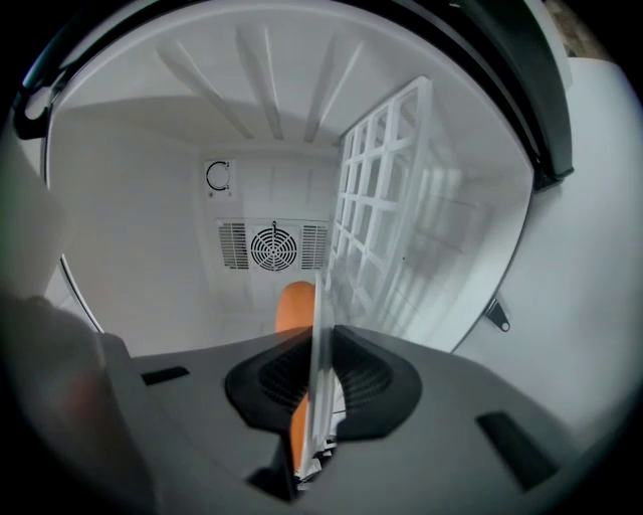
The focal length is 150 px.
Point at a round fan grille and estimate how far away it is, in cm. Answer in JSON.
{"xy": [271, 247], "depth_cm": 25.5}
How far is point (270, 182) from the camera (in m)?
0.213
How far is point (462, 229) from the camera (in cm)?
15.9
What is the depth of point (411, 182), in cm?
6.1
